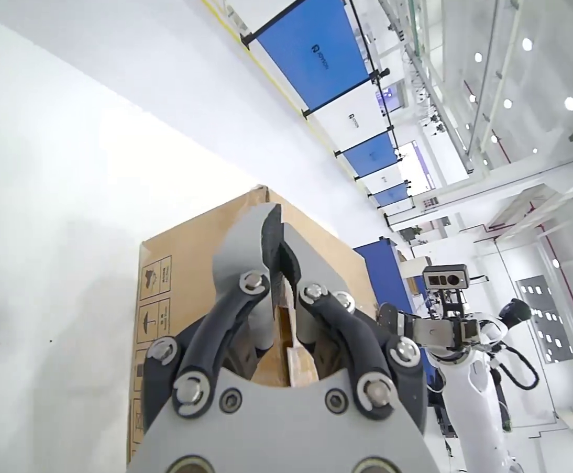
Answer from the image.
Find how much deeper pixel (326, 147) is than pixel (205, 22) in this image. 2382 mm
Work out how far pixel (205, 22) is from pixel (139, 269). 2564 mm
Of pixel (194, 309) and pixel (139, 269), which one is farther from the camera? pixel (139, 269)
Depth comparison between pixel (235, 340) and the box at (178, 270): which is farther? the box at (178, 270)
i need the depth for pixel (309, 34) 2668 mm
Let me know the depth of pixel (500, 248). 5833 mm
Estimate how far the box at (178, 270) lies from pixel (235, 340) in the physical scene. 159 mm
